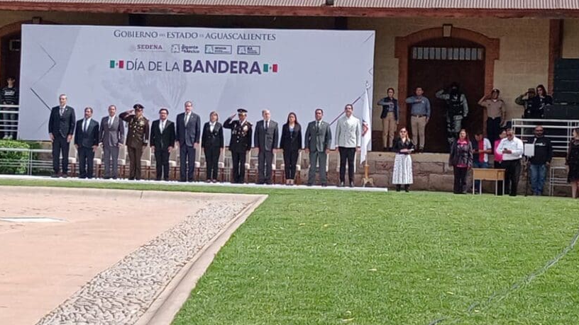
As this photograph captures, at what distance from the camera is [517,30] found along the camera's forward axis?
84.3 feet

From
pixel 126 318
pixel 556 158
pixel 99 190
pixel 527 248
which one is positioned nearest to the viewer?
pixel 126 318

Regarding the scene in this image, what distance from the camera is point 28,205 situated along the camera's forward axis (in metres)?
16.3

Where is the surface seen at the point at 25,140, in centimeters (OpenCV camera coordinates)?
(-605, -50, 2536)

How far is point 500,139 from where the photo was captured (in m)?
22.8

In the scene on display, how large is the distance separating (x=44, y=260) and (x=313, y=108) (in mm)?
14169

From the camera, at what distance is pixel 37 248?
37.5 ft

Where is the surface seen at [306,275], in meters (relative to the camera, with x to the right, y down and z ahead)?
(0.14, 0.95, 9.29)

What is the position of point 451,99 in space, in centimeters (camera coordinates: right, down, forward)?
(375, -146, 2580)

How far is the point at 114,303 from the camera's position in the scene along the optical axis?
850 centimetres

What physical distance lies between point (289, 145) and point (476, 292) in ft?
50.1

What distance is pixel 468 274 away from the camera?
934cm

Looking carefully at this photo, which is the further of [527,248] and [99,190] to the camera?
[99,190]

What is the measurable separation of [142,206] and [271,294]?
839 cm

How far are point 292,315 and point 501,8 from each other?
17.7m

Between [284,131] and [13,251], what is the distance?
13.0 meters

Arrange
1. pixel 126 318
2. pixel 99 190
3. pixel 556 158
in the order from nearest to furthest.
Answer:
1. pixel 126 318
2. pixel 99 190
3. pixel 556 158

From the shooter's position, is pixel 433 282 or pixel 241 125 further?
pixel 241 125

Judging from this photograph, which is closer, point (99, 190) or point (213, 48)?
point (99, 190)

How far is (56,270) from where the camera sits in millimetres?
10007

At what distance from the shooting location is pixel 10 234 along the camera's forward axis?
41.4ft

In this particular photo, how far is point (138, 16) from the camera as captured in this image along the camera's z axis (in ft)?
89.1

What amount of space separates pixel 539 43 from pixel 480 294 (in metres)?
18.2
